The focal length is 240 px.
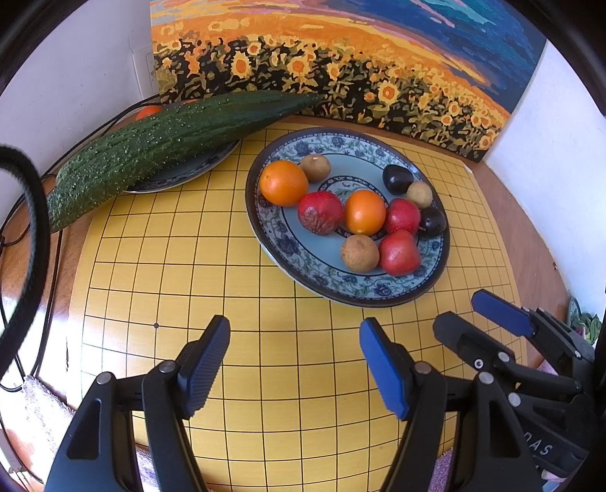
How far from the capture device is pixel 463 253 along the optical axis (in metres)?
0.199

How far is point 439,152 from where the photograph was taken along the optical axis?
28.4 centimetres

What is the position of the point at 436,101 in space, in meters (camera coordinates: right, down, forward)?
(0.177, -0.192, 0.226)

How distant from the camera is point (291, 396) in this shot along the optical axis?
0.122 m

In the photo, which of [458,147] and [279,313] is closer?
[279,313]

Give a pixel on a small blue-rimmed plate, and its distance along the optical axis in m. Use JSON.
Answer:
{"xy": [188, 172], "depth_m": 0.179}

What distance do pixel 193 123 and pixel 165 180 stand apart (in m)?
0.055

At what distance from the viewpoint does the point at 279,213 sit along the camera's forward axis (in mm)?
172

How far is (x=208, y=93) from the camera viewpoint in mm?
216

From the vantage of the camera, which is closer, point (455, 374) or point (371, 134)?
point (455, 374)

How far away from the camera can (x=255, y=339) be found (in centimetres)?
13.6

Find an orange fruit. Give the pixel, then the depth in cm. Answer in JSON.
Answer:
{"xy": [147, 111], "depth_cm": 17.5}

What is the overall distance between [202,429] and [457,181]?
0.369m

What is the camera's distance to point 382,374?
0.262ft

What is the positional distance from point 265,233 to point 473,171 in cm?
34.7

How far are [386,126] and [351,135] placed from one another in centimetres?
9.4

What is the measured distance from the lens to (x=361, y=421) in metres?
0.119

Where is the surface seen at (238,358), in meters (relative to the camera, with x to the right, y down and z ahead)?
(-0.039, 0.069, 0.128)

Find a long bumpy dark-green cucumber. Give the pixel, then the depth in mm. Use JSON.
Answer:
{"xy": [165, 147], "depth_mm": 140}
